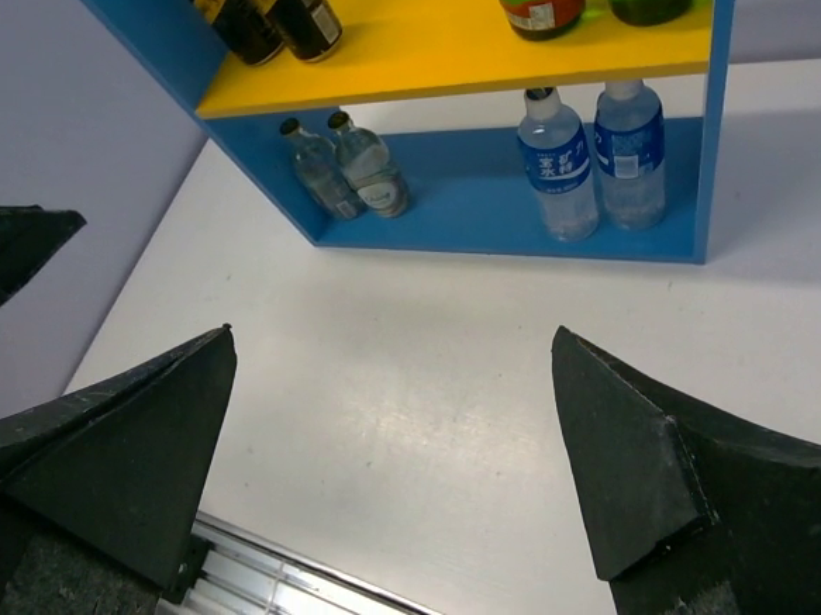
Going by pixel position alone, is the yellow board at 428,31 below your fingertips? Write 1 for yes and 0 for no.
0.
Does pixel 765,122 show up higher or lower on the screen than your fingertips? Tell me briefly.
In the image, pixel 765,122 appears higher than the fingertips.
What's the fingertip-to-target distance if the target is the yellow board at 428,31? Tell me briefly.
Around 0.430 m, I'd say.
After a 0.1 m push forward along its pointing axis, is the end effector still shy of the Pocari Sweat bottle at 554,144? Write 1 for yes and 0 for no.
1
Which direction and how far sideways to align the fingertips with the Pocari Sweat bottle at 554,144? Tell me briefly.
About 0.137 m to the right.
